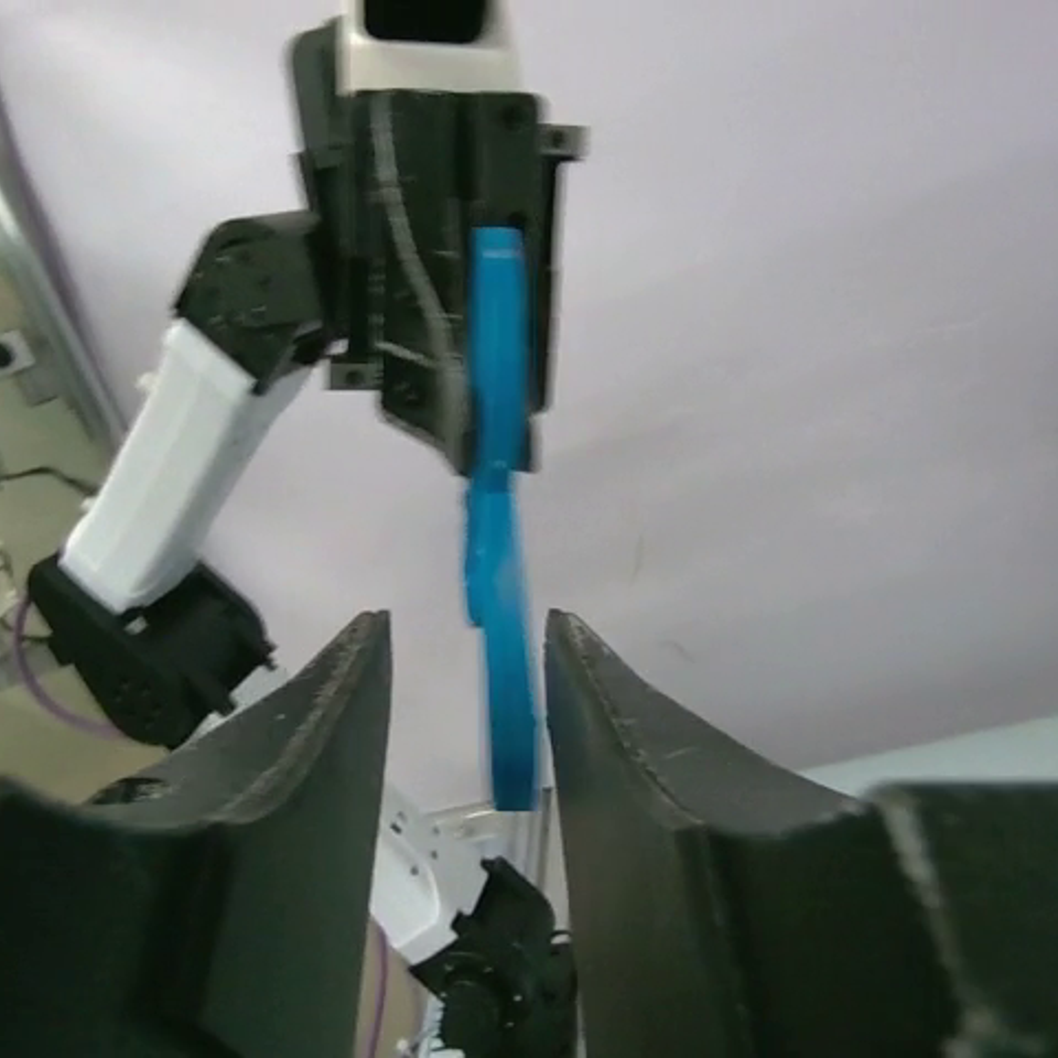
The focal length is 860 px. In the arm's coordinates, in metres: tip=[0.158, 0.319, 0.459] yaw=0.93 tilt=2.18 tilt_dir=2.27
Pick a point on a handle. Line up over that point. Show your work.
Handle: at (499, 660)
Going straight down, the gripper lands at: (493, 719)
Gap right in the image ≈ 0.004 m
Gap up in the image ≈ 0.010 m
Image right, in the arm's axes = (cos(yaw), sin(yaw)) = (cos(0.93), sin(0.93)) = (0.598, 0.802)
Image up, in the arm's axes = (-sin(yaw), cos(yaw)) = (-0.802, 0.598)
Move = gap right × image right + gap up × image up = 0.004 × (0.598, 0.802) + 0.010 × (-0.802, 0.598) = (-0.006, 0.009) m
Goal = tip + move = (0.158, 0.319) + (-0.006, 0.009) = (0.152, 0.328) m
Distance to move = √((-0.006)² + 0.009²) = 0.011 m
Lined up to begin with (within 0.02 m)? 0.011 < 0.02, so yes
